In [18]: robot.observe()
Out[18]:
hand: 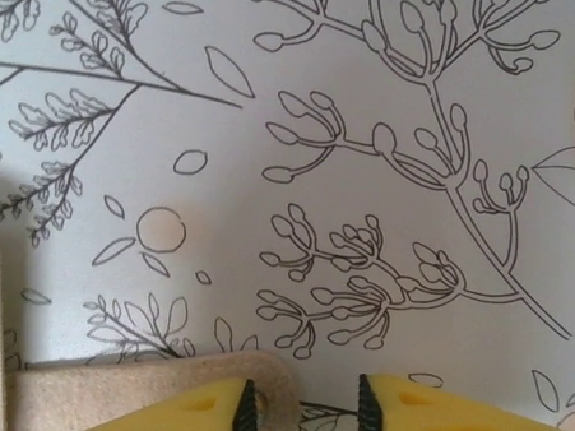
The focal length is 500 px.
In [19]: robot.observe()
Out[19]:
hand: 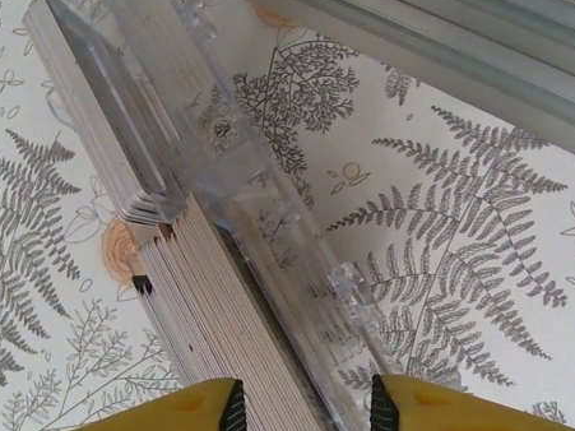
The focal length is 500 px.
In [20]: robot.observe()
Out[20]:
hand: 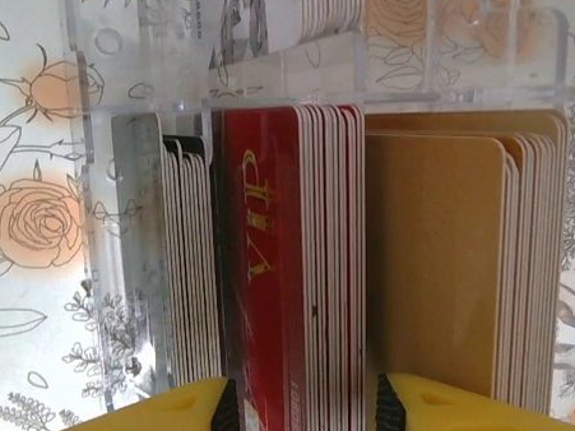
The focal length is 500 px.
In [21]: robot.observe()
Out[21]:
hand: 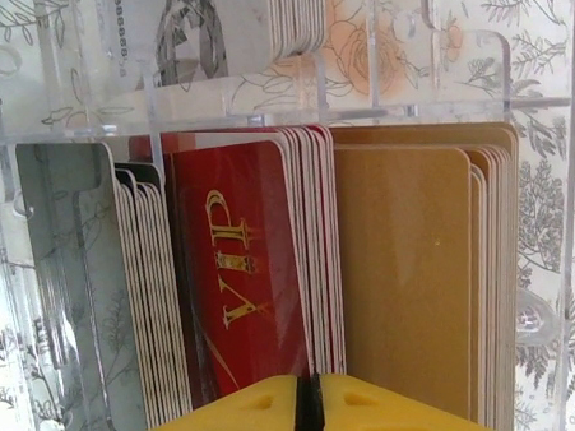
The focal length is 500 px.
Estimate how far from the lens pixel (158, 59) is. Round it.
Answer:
10 cm
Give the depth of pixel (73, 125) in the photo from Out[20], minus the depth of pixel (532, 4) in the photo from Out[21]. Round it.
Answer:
-10 cm
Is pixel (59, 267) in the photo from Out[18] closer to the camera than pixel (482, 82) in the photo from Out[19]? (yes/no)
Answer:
yes
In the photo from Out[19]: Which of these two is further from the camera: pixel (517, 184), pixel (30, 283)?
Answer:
pixel (30, 283)
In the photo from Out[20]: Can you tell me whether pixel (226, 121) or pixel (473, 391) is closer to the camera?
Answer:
pixel (473, 391)
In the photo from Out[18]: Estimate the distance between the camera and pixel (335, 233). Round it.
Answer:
9 cm
